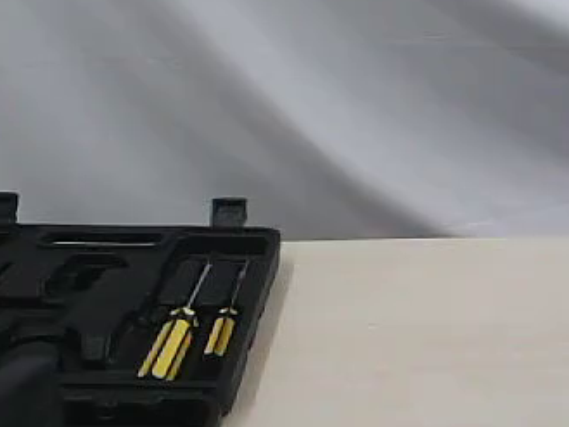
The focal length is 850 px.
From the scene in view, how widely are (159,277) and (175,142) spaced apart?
0.374 meters

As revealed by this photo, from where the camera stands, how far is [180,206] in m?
1.003

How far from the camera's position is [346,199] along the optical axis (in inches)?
38.92

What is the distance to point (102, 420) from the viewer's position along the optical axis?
0.465 metres

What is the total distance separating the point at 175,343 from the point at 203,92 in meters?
0.462

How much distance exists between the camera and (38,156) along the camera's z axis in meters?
0.985

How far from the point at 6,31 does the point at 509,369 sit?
0.658 m

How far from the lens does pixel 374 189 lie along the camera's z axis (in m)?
0.981

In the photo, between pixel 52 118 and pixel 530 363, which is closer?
pixel 530 363

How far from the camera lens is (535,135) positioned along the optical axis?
38.02 inches

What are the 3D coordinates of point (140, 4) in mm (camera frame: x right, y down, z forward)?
(-149, -218, 905)

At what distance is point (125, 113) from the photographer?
96.1 centimetres

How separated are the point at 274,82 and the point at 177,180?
164 mm

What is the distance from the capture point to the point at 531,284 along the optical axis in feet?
2.058

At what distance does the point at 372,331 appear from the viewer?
0.577 metres

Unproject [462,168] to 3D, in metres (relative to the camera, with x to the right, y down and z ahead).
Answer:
(0.207, -0.052, 0.981)

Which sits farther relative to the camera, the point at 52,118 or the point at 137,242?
the point at 52,118

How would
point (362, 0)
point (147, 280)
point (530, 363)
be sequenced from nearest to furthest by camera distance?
point (530, 363)
point (147, 280)
point (362, 0)

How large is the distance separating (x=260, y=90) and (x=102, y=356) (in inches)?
18.84

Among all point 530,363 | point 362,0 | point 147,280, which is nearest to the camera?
point 530,363

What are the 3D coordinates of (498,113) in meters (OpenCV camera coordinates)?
(0.243, -0.114, 0.955)

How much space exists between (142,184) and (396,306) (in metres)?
0.469

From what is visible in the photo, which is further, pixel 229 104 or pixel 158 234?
pixel 229 104
